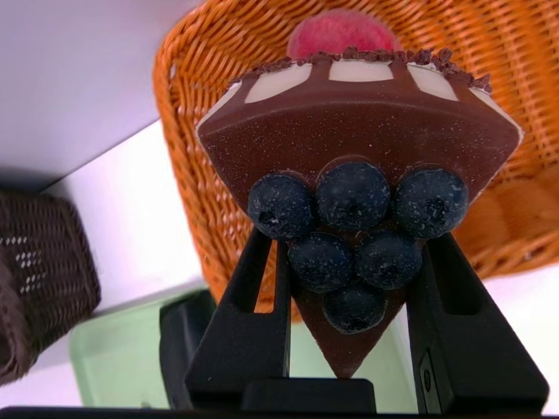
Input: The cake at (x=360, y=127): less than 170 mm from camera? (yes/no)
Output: yes
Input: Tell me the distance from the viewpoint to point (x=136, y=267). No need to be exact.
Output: around 412 mm
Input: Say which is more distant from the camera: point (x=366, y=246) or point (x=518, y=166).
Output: point (x=518, y=166)
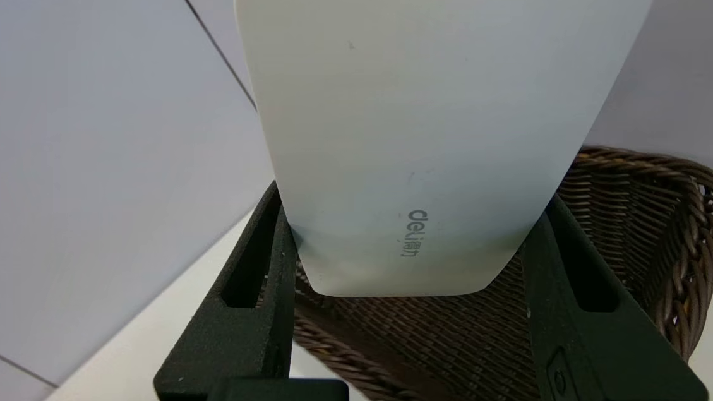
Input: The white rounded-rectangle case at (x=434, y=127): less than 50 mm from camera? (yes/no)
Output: no
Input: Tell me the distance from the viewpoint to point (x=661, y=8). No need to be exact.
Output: around 185 mm
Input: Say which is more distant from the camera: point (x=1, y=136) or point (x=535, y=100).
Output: point (x=1, y=136)
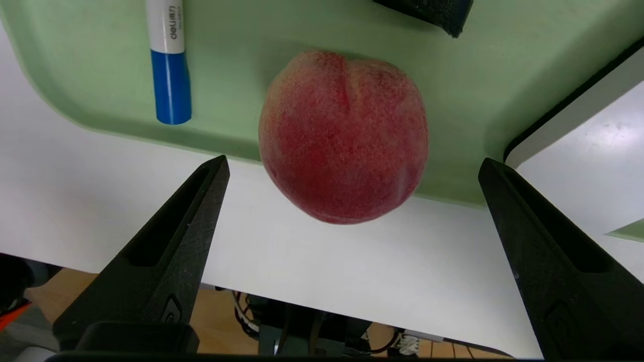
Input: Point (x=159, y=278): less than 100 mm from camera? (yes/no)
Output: yes
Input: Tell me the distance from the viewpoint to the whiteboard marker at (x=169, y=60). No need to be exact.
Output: around 156 mm
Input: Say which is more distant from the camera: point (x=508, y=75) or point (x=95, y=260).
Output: point (x=95, y=260)
